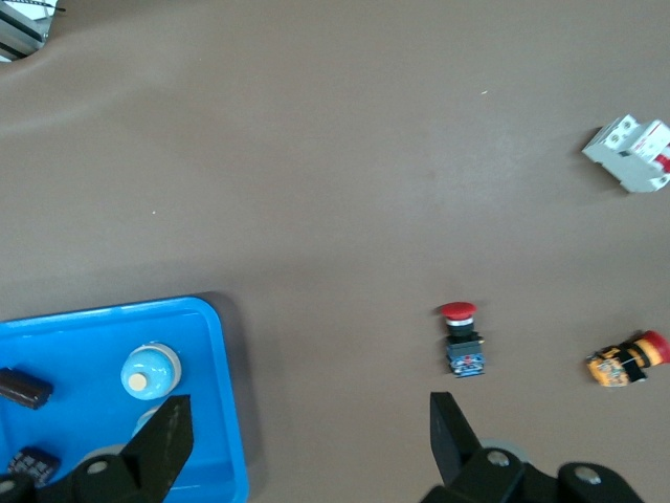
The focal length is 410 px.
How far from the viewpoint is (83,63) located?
1.543ft

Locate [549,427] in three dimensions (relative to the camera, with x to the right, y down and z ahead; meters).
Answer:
(0.249, 0.204, 0.472)

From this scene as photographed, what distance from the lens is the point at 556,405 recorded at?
470 mm

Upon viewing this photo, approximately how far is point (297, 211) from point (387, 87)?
6.79 inches

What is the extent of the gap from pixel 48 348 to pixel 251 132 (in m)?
0.363

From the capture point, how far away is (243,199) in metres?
0.472

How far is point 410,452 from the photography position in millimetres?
482

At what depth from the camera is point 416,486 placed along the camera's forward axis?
48.5cm

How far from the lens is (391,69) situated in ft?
1.487

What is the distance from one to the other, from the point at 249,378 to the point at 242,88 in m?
0.341

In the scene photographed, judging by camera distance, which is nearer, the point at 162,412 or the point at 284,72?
the point at 162,412

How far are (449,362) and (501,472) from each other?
375 mm

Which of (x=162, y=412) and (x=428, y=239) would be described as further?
(x=428, y=239)

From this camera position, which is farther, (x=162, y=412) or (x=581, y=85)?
(x=581, y=85)

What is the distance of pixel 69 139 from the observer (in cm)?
47.7

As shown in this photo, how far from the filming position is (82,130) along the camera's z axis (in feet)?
1.561

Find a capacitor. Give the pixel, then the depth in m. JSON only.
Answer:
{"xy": [23, 387], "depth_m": 0.471}

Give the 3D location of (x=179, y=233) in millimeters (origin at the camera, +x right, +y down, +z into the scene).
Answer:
(-187, -24, 479)

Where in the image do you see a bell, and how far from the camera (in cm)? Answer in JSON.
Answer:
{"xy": [150, 369], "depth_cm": 45.2}
